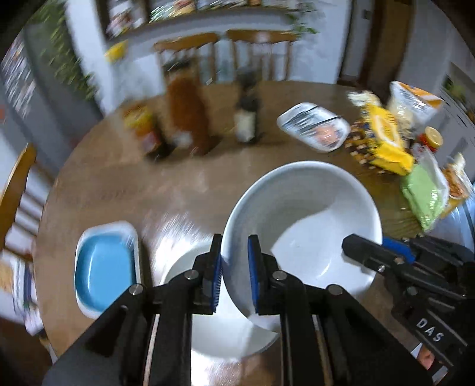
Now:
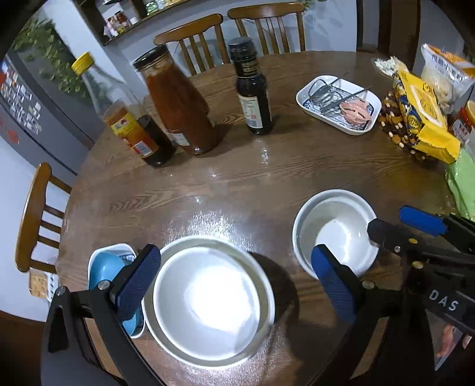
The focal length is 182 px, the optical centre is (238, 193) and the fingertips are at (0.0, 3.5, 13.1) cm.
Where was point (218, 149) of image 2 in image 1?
[211, 154]
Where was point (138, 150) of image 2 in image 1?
[146, 142]
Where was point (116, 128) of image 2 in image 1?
[131, 119]
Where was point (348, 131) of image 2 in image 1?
[319, 149]
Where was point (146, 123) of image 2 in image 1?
[156, 119]
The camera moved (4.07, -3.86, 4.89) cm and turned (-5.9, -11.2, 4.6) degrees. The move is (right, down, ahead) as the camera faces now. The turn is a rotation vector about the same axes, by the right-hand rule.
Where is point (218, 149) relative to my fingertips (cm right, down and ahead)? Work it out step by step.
Match in image 1: (211, 154)
Lens distortion: small
Without the rotation = (211, 154) rotated by (5.9, 11.2, -4.6) degrees = (243, 135)
Parallax in x = 243 − 218 = 25 px
Pixels from centre = 243 − 238 = 5 px
Depth = (focal length × move right − pixels from centre × move ahead) / parallax = (182 × 4.07 − 5 × 4.89) / 25 = (740.74 − 24.45) / 25 = 716.29 / 25 = 28.7 cm
Right of the camera ≈ -3.2 cm
Down from the camera ≈ -7.1 cm
Offset = (right, down, depth) − fingertips = (-3.2, -7.1, 28.7) − (0.0, 3.5, 13.1) = (-3.2, -10.6, 15.6) cm
Would closing now pinch that exact spot? no
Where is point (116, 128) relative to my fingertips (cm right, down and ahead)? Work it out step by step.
Match in image 1: (131, 119)
Lens distortion: too large to triangulate
Depth by eye ≈ 21.1 cm
Right of the camera ≈ -18.0 cm
Down from the camera ≈ -9.6 cm
Offset = (right, down, depth) − fingertips = (-18.0, -9.6, 21.1) − (0.0, 3.5, 13.1) = (-18.0, -13.1, 8.0) cm
Would closing now pinch that exact spot? no
